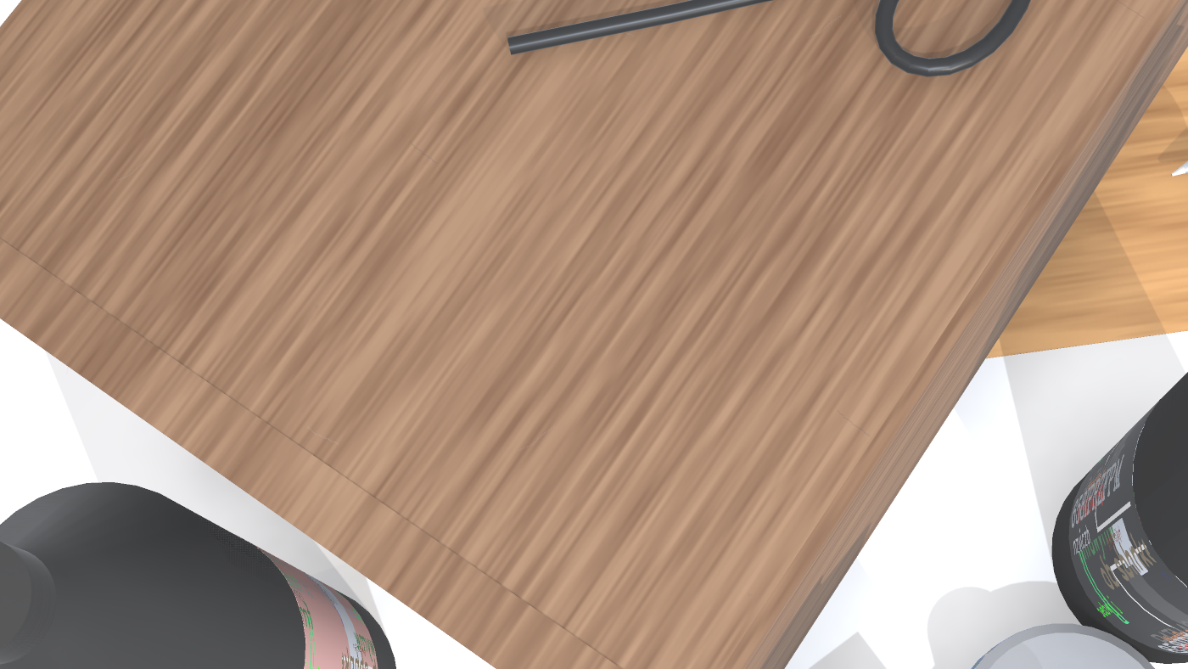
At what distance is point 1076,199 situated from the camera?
0.61 m

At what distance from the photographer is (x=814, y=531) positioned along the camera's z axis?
41.5 centimetres

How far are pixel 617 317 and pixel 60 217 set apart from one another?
0.502 ft

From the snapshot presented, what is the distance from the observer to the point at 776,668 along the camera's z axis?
61.8 centimetres

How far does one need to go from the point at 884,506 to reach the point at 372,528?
0.942ft

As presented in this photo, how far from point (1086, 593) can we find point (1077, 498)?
3.7 cm

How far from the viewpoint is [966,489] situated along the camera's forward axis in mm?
715

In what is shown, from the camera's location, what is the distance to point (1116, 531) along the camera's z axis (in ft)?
1.92

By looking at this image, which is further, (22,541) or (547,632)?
(22,541)

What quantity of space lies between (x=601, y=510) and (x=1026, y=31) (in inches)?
6.62

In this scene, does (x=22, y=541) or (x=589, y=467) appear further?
(x=22, y=541)

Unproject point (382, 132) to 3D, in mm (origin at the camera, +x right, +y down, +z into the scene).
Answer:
(-57, -54, 454)

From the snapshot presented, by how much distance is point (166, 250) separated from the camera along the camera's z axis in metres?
0.45

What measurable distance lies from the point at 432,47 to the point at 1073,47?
0.17 metres

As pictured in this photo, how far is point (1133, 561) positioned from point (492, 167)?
0.28m

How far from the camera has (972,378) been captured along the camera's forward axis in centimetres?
71.7

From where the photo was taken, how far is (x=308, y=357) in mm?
438

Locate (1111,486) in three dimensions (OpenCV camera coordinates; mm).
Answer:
(180, 53, 591)

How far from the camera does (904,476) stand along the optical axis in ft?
2.17

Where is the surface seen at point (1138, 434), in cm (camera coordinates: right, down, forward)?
(18.1, 3.3, 56.5)
